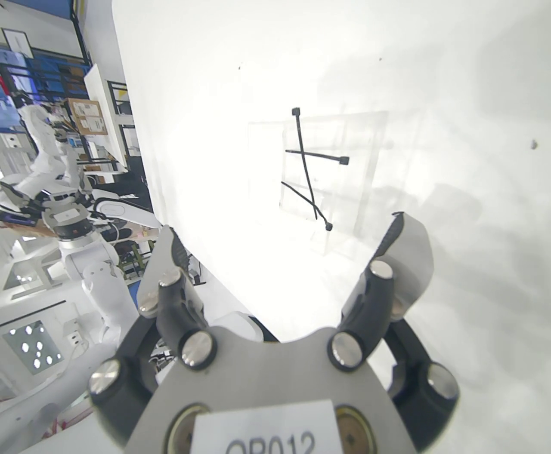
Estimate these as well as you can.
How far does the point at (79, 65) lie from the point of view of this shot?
334.7 centimetres
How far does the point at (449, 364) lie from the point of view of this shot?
13.7 centimetres
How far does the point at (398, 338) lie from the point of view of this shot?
8.0 centimetres
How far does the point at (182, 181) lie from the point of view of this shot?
42.1 centimetres
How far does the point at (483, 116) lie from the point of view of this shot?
10.0 centimetres
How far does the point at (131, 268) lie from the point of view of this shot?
344.7 centimetres
